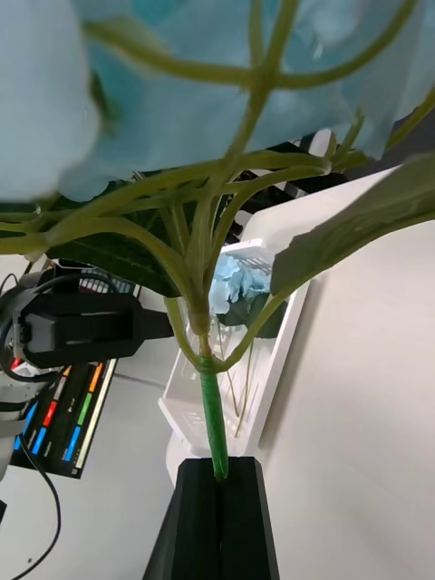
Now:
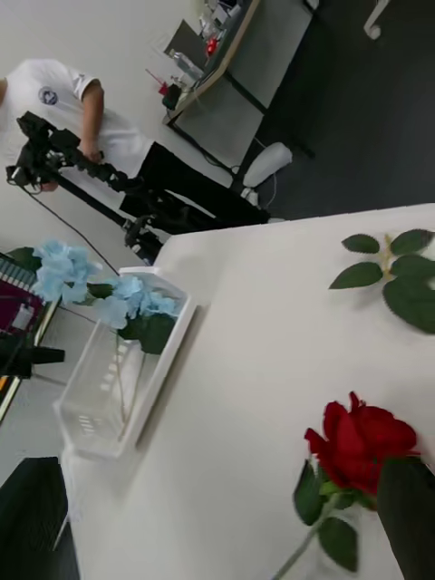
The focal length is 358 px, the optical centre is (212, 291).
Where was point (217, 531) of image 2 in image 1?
[407, 552]
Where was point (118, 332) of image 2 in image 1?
[219, 318]
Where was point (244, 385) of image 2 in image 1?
[404, 362]
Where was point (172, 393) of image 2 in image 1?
[295, 381]
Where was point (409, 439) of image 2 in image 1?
out of view
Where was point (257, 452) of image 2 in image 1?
out of view
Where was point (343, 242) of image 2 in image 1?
out of view
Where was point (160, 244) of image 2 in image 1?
[239, 225]
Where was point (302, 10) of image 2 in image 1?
out of view
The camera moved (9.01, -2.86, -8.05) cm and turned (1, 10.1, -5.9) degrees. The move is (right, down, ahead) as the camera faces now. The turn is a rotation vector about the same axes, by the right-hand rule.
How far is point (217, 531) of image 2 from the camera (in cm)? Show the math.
In image 1: (407, 552)
Lens distortion: small
Corrected for the turn = (407, 552) rotated by (-1, -10.1, 5.9) degrees = (308, 558)
Parallax in x = 308 - 217 = 91 px
Pixels from centre = 308 - 212 = 96 px
Depth = (focal length · move right - pixels from centre · move ahead) / parallax = (358 · 9.01 - 96 · (-8.05)) / 91 = (3225.58 - (-772.8)) / 91 = 3998.38 / 91 = 43.9 cm
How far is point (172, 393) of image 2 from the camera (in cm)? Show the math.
In image 1: (295, 381)
Lens distortion: small
Corrected for the turn = (295, 381) rotated by (-1, -10.1, 5.9) degrees = (221, 390)
Parallax in x = 221 - 172 = 49 px
Pixels from centre = 221 - 212 = 9 px
Depth = (focal length · move right - pixels from centre · move ahead) / parallax = (358 · 9.01 - 9 · (-8.05)) / 49 = (3225.58 - (-72.45)) / 49 = 3298.03 / 49 = 67.3 cm
